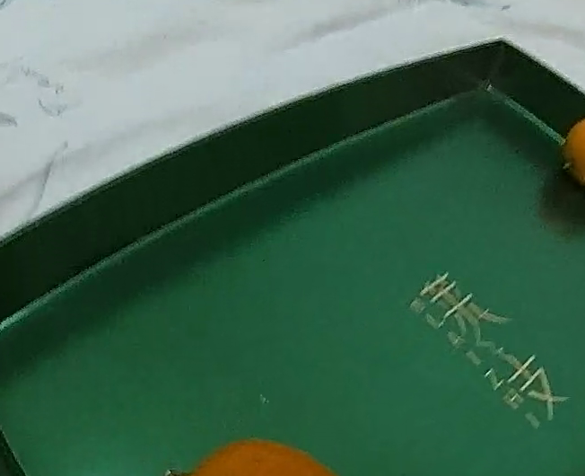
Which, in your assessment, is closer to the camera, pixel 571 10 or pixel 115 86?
pixel 115 86

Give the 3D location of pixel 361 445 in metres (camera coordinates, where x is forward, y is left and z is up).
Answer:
(0.147, -0.020, -0.058)

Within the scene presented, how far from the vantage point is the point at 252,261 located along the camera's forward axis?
186mm

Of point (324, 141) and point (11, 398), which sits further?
point (324, 141)

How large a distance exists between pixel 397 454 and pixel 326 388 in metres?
0.029

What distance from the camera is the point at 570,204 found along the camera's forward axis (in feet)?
0.774

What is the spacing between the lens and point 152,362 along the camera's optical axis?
0.157m

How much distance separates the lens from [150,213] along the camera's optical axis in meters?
0.183

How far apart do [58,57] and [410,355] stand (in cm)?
21.5

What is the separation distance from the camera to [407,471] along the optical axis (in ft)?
0.469

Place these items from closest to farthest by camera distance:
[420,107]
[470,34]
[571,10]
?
[420,107] < [470,34] < [571,10]

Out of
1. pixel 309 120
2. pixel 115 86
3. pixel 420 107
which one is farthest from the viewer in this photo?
pixel 420 107

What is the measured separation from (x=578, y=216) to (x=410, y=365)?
126 millimetres

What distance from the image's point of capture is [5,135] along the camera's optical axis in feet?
0.690

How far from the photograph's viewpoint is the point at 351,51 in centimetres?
28.0

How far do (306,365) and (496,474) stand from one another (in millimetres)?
67

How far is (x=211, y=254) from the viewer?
18.6 cm

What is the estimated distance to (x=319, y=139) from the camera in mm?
224

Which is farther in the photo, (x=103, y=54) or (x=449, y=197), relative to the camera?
(x=103, y=54)

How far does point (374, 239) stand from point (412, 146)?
6.3cm

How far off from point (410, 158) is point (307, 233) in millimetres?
68

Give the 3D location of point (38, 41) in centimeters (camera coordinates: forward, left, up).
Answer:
(25.9, 12.9, 11.2)

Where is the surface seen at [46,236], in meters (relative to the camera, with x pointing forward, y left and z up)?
(0.157, 0.074, 0.003)
